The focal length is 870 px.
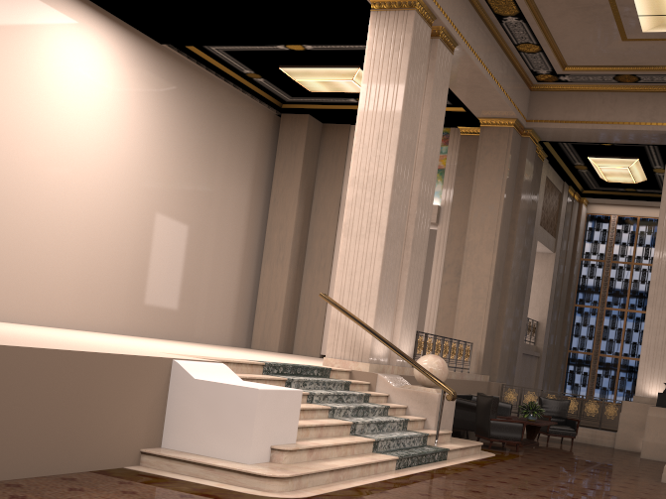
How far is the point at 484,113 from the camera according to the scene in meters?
18.0

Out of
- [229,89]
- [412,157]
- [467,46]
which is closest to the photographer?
[412,157]

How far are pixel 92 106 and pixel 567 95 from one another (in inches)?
366

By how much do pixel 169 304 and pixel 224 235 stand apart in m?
2.29

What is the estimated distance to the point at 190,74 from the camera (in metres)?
17.8

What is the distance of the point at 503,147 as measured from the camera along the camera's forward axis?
18079 millimetres

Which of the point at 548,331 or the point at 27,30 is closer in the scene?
the point at 27,30

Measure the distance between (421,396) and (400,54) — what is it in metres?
4.92

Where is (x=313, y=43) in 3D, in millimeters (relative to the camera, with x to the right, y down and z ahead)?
(-315, -3478, 15542)

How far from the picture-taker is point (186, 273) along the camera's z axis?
17956 millimetres

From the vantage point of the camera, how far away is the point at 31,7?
14.2 m

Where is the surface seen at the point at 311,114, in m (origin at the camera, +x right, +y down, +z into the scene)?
(-0.46, -2.98, 20.18)

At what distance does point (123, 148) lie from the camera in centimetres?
1614

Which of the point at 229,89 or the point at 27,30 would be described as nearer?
the point at 27,30

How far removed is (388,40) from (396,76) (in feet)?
1.87

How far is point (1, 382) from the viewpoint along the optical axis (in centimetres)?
625

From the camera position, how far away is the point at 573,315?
81.3 ft

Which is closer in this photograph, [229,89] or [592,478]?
[592,478]

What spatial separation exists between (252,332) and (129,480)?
13.5m

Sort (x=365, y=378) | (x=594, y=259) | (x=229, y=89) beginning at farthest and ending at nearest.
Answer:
(x=594, y=259)
(x=229, y=89)
(x=365, y=378)

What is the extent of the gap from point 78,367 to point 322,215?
13.7 metres

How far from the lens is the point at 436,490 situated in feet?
27.1

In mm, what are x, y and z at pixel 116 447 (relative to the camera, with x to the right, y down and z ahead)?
(-1820, 1669, 7359)
